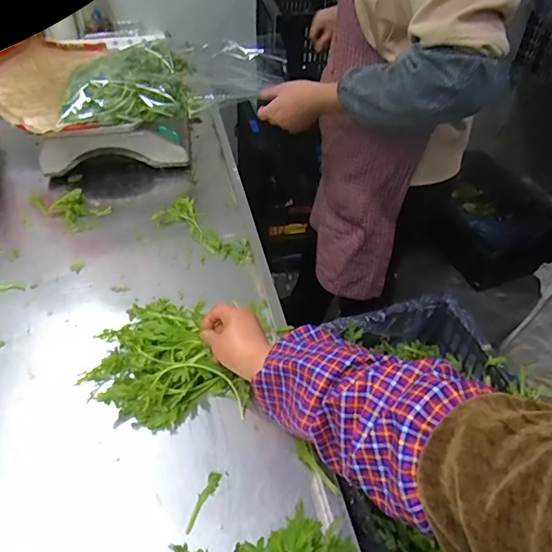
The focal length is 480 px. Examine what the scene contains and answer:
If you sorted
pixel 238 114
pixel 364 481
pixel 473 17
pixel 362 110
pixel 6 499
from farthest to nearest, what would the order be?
pixel 238 114 > pixel 362 110 > pixel 473 17 > pixel 6 499 > pixel 364 481

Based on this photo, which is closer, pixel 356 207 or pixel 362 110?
pixel 362 110

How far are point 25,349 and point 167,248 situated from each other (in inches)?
10.64

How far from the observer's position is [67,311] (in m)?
0.74

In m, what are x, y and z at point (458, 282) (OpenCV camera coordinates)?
(0.809, 0.028, 2.119)

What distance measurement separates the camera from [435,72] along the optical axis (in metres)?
0.62

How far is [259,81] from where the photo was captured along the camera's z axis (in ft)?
3.48

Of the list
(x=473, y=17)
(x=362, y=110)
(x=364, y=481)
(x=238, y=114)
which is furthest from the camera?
(x=238, y=114)

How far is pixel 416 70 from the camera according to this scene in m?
0.65

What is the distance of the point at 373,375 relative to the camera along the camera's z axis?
408 millimetres

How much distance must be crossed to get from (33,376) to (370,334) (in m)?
0.56

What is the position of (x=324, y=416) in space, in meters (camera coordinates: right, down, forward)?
(0.044, 0.127, 0.432)

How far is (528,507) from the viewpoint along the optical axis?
0.23 meters

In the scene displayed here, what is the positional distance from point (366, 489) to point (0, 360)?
0.54m

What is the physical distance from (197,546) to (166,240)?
504 mm

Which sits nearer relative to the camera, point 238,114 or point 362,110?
point 362,110

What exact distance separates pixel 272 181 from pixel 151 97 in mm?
855

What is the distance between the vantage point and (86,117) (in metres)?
0.88

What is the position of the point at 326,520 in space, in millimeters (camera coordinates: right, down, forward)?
(55, 262, 512)

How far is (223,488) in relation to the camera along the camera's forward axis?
0.54m

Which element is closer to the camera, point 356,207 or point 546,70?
point 356,207

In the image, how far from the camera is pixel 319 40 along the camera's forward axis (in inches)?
48.36

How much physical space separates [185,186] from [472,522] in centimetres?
87.0
